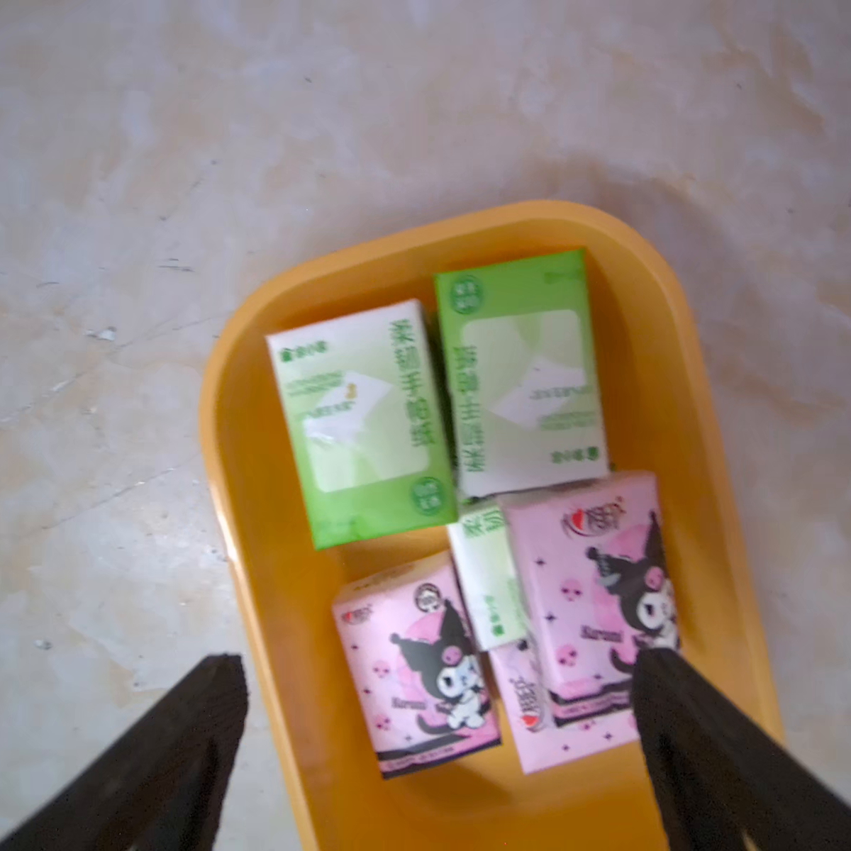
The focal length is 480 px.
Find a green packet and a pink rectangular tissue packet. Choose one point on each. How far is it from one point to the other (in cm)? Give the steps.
Green packet: at (354, 364), depth ≈ 16.0 cm
Pink rectangular tissue packet: at (586, 533), depth ≈ 16.3 cm
Offset across the image ≈ 9.5 cm
Depth offset = 16.3 - 16.0 = 0.3 cm
Total distance = √(offset across the image² + depth offset²) = √(9.5² + 0.3²) = 9.5 cm
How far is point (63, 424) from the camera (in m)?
0.225
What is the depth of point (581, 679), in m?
0.162
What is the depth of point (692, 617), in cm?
18.9
